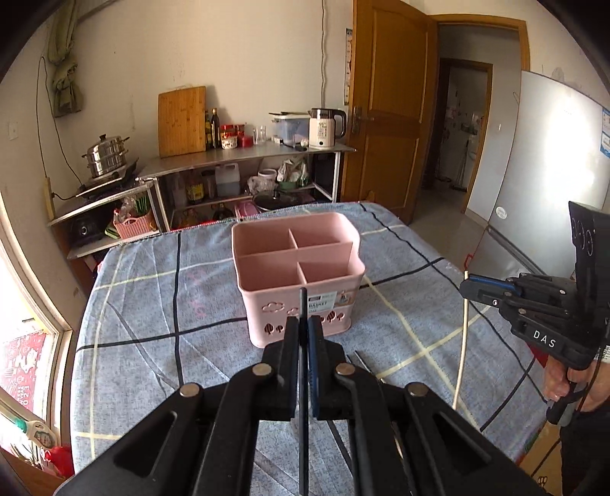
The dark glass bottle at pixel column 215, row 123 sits 120.4 centimeters from the camera.
